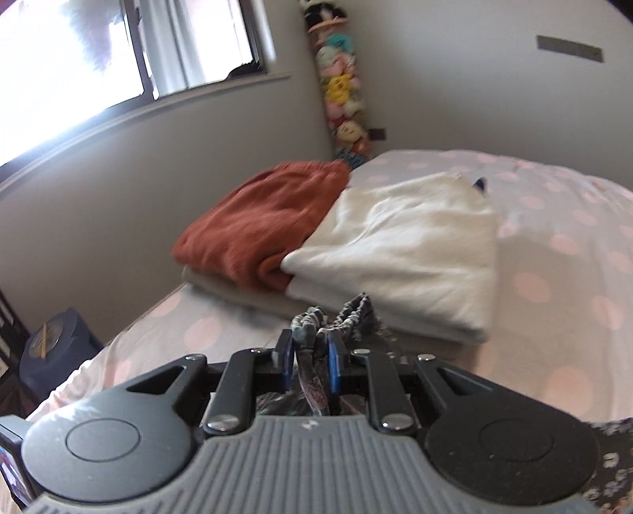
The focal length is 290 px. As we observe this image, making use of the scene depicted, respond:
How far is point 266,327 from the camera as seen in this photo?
16.84 inches

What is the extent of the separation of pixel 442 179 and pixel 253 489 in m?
0.461

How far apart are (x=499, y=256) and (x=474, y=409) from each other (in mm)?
489

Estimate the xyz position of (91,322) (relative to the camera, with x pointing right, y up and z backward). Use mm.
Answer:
(-935, -234, -977)

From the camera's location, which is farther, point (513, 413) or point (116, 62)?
point (116, 62)

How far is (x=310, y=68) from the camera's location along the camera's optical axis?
4.551 ft

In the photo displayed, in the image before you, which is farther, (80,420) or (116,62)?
(116,62)

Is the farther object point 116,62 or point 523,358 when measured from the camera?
point 116,62

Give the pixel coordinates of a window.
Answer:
(119,51)

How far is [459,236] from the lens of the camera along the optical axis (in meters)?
0.328

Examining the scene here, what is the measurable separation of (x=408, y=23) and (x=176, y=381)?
1.724 m

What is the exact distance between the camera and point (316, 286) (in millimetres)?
365

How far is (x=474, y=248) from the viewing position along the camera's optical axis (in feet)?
1.004

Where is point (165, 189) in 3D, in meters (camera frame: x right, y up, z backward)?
(-0.606, 0.319, -1.082)

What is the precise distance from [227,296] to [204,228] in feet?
0.389

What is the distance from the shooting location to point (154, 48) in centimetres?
144.6

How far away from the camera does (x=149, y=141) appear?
3.200 feet

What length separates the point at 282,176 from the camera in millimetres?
496

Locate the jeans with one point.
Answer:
(317, 328)
